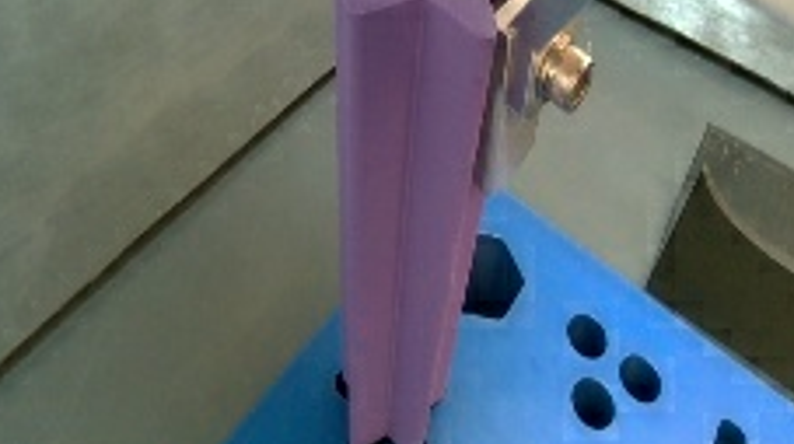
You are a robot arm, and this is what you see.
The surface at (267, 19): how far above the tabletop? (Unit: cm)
4.0 cm
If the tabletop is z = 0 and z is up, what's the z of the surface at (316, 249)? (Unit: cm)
0.0 cm
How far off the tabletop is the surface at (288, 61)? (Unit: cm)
1.9 cm
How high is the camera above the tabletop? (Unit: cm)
25.1 cm
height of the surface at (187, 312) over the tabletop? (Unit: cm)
0.0 cm
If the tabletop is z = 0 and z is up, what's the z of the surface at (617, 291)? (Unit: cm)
4.9 cm
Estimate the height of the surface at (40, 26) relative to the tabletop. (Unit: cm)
8.2 cm
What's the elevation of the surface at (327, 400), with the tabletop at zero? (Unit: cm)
4.8 cm
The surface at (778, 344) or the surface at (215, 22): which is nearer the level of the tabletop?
The surface at (778, 344)
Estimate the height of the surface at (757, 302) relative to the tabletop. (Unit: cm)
3.1 cm
